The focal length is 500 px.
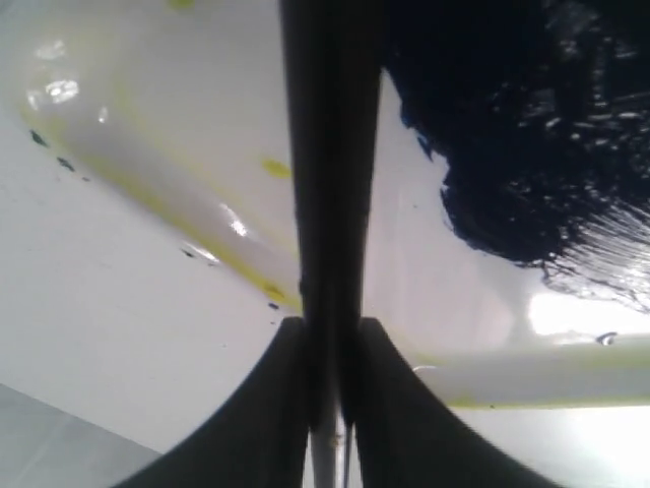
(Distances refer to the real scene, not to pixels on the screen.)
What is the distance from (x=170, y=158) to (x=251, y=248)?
0.038 m

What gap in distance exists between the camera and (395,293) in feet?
0.526

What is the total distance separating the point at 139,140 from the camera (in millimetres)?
125

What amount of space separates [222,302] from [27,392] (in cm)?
36.4

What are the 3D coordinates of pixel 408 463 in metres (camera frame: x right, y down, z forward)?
(0.011, 0.031, 0.064)

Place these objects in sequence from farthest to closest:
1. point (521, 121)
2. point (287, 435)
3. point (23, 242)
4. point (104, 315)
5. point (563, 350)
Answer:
1. point (104, 315)
2. point (23, 242)
3. point (563, 350)
4. point (521, 121)
5. point (287, 435)

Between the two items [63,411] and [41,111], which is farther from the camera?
[63,411]

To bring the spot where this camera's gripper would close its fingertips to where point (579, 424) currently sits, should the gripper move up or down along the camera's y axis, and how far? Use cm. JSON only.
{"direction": "down", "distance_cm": 5.5}

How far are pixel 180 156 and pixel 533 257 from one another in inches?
3.71

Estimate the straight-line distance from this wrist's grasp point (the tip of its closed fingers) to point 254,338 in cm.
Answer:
11.0

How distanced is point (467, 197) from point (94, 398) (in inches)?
15.42

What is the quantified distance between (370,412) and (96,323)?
209 millimetres

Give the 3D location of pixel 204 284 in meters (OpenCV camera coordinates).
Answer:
(-0.045, 0.024, 0.189)

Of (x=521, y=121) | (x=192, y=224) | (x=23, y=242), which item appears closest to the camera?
(x=521, y=121)

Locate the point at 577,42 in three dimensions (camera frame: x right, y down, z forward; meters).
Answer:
(0.041, -0.029, 0.083)

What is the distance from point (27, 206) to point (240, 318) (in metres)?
0.088

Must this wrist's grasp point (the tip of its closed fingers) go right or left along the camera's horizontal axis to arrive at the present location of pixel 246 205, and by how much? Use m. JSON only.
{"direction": "left", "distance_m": 0.024}

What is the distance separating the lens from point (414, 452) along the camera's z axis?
67 millimetres

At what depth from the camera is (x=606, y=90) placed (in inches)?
3.48

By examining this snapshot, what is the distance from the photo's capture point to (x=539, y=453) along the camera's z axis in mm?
256

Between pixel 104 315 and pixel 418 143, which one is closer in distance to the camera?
pixel 418 143

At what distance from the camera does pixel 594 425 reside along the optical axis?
0.702 feet

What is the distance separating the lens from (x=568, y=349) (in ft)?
0.542

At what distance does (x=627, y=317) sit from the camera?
0.143 m

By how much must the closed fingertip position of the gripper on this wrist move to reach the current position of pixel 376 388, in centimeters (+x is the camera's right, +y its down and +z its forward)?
(0.7, -0.3, -3.4)

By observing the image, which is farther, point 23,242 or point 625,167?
point 23,242

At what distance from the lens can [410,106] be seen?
100 millimetres
